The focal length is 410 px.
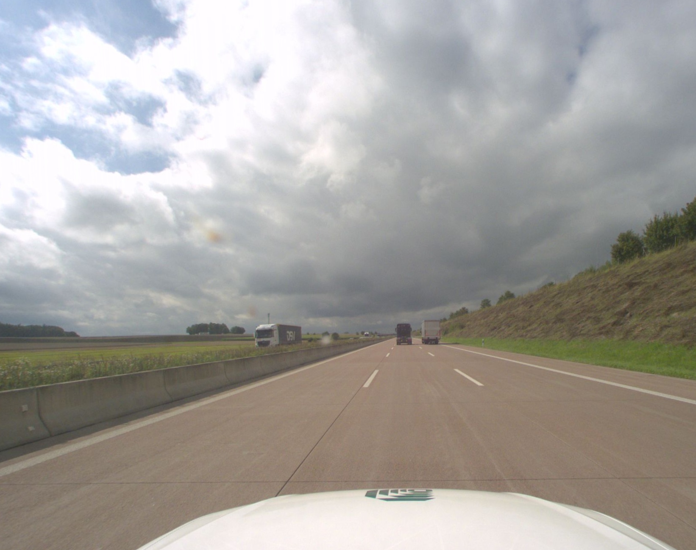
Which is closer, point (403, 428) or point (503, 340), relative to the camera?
point (403, 428)

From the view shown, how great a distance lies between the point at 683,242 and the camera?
35.9 metres

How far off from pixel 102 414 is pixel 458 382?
29.8 feet

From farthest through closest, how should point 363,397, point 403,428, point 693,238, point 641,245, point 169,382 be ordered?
1. point 641,245
2. point 693,238
3. point 169,382
4. point 363,397
5. point 403,428

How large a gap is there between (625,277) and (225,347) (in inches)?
1554

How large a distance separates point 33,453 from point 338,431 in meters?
4.13

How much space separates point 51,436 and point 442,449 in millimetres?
6219

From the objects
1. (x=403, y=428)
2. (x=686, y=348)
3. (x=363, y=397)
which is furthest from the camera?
(x=686, y=348)

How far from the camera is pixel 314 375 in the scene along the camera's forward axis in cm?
1623

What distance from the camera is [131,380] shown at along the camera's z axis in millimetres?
9335

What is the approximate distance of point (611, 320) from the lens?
29.7m

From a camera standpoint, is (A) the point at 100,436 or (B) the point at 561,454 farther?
(A) the point at 100,436

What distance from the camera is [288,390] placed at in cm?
1179

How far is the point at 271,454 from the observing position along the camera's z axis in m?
5.20

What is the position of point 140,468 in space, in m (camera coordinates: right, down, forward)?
(-2.42, 2.27, 4.88)

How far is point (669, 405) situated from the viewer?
7372mm

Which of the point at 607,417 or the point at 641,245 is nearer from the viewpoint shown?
the point at 607,417

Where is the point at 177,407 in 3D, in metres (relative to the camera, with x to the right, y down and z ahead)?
(-3.79, 2.98, 9.42)

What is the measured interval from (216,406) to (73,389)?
263cm

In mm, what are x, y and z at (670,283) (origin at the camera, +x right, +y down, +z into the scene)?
(23979, 507, 28189)

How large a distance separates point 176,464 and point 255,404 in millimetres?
4505

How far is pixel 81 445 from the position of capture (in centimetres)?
616

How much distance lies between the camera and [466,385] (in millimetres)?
11480
